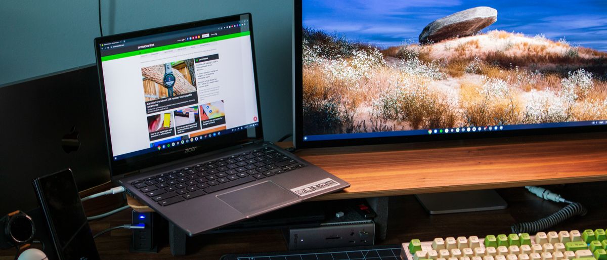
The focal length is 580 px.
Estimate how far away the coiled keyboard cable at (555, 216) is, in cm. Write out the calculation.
Endpoints: (511, 230), (586, 209)
Actual span ~ 17.6 cm
Span in pixels = sqrt((586 - 511)**2 + (230 - 209)**2) = 78 px
Depth = focal length * actual span / span in pixels = 580 * 17.6 / 78 = 130.9 cm
